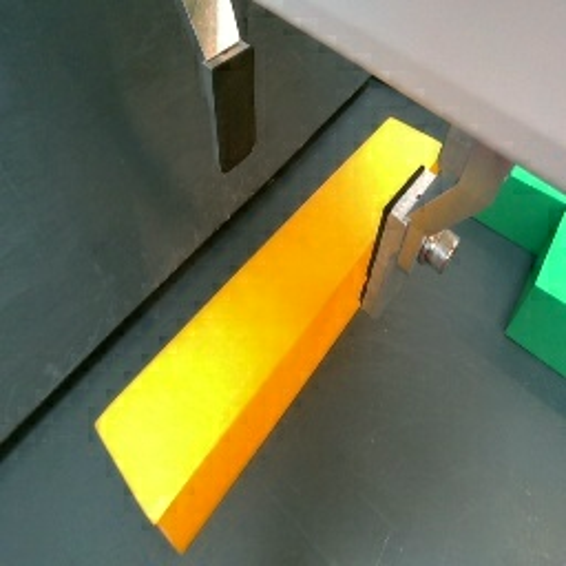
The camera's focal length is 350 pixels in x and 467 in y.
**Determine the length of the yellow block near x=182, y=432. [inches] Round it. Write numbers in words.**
eight inches

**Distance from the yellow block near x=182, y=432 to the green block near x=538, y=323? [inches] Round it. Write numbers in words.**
six inches

